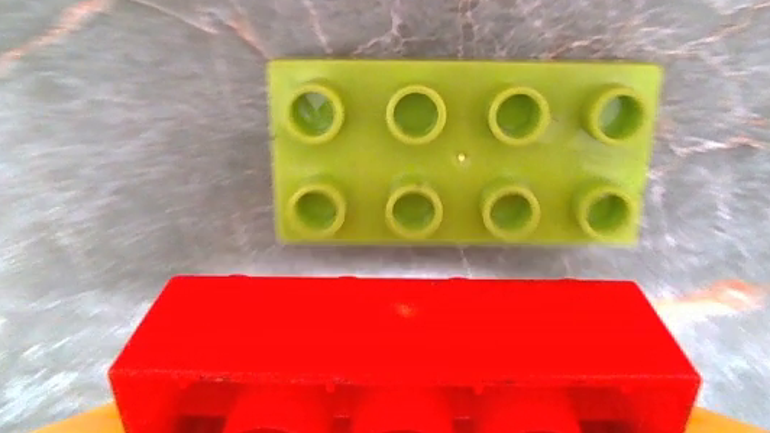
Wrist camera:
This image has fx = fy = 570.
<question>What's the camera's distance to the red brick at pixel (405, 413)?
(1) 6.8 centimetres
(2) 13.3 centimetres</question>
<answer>(1)</answer>
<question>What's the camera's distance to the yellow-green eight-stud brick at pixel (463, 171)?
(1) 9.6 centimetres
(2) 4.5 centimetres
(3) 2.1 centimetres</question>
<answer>(1)</answer>
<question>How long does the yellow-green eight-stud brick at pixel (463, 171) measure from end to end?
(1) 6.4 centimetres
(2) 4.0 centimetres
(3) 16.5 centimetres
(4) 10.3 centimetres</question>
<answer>(1)</answer>
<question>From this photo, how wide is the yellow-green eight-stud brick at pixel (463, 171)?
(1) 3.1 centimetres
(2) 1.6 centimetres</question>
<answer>(1)</answer>
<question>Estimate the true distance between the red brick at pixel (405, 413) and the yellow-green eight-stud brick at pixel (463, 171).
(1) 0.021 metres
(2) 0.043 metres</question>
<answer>(2)</answer>
